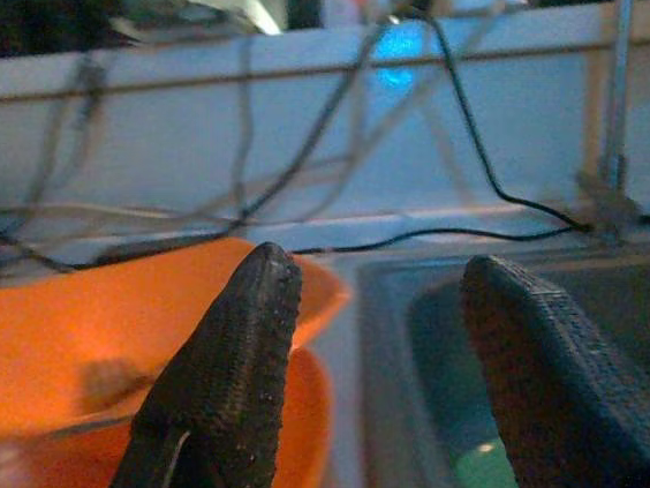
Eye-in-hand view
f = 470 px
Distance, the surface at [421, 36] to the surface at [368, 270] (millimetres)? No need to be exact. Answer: Approx. 234 mm
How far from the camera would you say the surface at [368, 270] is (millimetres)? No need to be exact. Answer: Approx. 451 mm
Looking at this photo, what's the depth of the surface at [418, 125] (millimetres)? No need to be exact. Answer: Approx. 487 mm
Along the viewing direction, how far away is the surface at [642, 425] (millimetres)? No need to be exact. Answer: Approx. 54 mm
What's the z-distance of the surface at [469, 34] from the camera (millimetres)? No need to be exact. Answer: Approx. 446 mm
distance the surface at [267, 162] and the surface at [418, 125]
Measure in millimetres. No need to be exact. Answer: Approx. 165 mm
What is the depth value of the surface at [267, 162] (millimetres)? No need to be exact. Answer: Approx. 499 mm
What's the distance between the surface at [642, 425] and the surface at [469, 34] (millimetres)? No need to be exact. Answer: Approx. 465 mm
